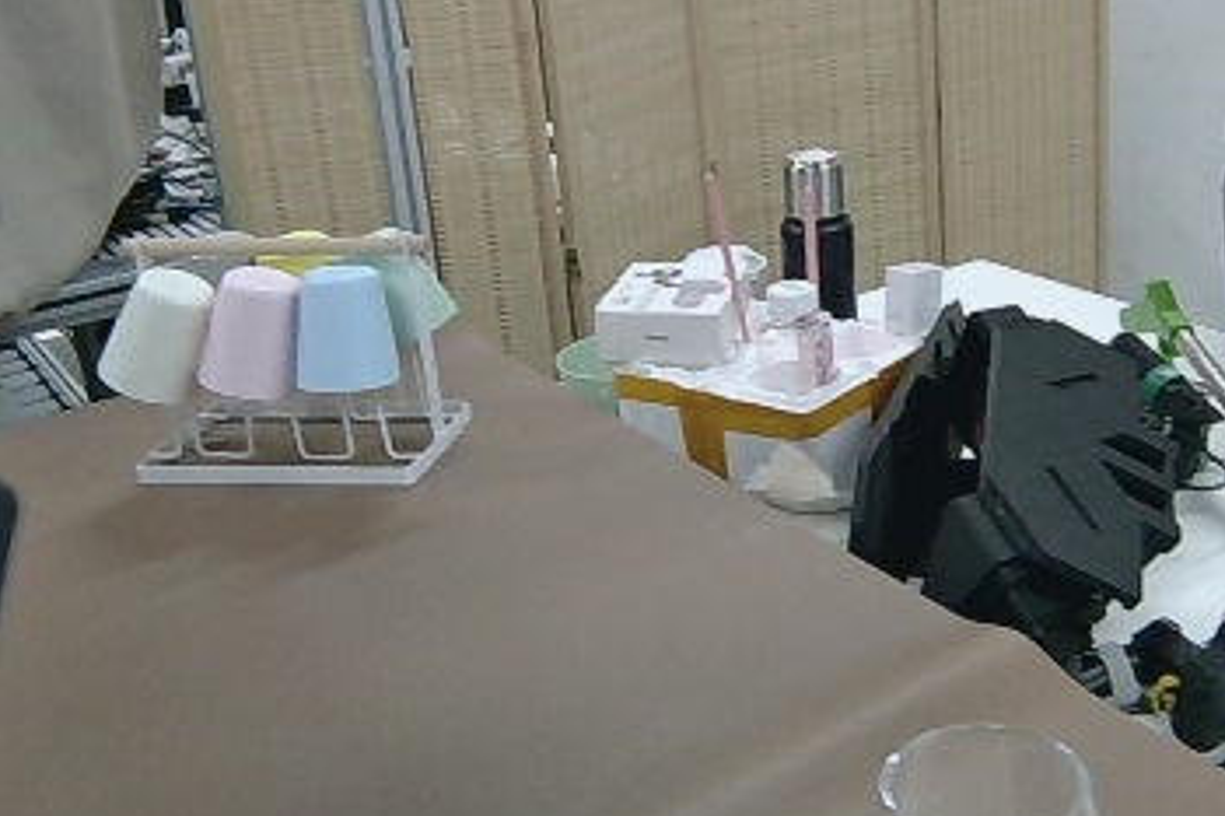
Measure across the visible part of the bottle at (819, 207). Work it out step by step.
True span ~ 12.6 cm
Endpoints: (819, 148), (819, 285)
Span in pixels = 285 - 148 = 137 px
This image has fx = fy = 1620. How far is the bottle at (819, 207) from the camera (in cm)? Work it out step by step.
Depth = focal length * true span / span in pixels = 1620 * 12.6 / 137 = 149.0 cm
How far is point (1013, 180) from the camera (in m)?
2.721
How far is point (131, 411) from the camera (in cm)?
140.1
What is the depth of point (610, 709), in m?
0.907
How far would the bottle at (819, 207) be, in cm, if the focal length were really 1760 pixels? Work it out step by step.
Depth = focal length * true span / span in pixels = 1760 * 12.6 / 137 = 161.9 cm
